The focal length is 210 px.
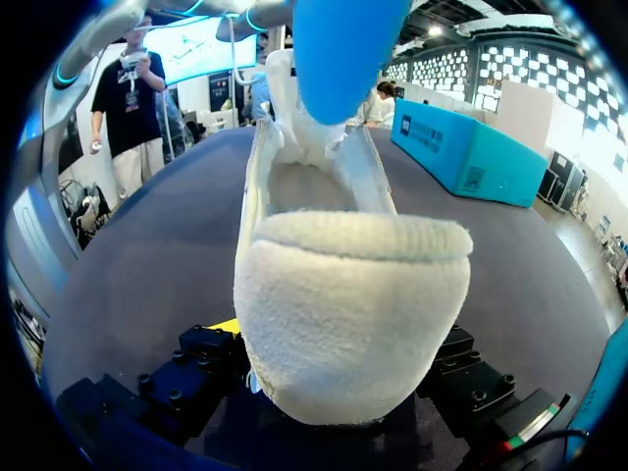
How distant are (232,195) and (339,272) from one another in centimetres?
27.2

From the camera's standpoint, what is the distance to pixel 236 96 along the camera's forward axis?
10.538 feet

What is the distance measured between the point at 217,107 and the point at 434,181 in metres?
5.010

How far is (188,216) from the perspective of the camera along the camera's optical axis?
0.753 ft

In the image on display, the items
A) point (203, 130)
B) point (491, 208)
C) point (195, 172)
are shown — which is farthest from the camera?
point (203, 130)

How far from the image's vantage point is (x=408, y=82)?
4.787 metres

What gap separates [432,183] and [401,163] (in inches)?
3.86

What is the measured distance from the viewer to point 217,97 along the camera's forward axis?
3290 millimetres

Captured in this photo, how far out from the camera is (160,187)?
301 millimetres

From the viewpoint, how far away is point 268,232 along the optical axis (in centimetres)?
5.0

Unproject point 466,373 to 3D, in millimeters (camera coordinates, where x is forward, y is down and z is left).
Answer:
(51, 48, -50)

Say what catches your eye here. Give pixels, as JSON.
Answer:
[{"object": "insole", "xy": [343, 50]}]

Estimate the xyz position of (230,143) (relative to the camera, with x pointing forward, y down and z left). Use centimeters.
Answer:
(49.9, -28.0, 28.1)

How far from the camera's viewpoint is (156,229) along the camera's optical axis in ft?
0.682

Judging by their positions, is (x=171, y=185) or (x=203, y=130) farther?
(x=203, y=130)

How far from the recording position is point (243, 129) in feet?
2.190

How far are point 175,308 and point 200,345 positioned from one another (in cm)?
10.9

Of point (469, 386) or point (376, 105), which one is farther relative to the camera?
point (376, 105)
